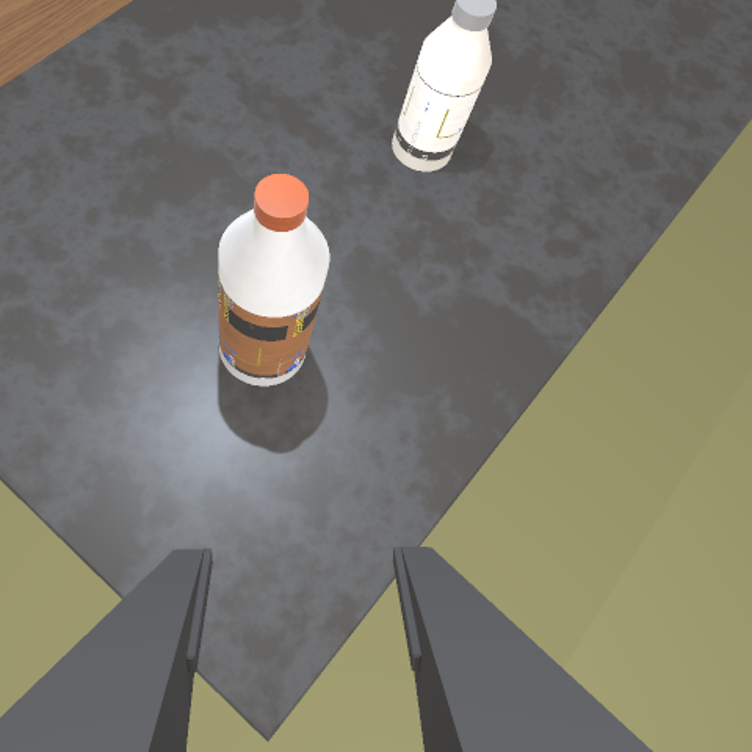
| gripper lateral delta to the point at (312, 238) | right 0.9 cm |
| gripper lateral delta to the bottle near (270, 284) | left 1.7 cm |
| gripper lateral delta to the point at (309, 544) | right 0.9 cm |
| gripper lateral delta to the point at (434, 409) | right 10.8 cm |
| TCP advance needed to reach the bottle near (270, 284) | 28.2 cm |
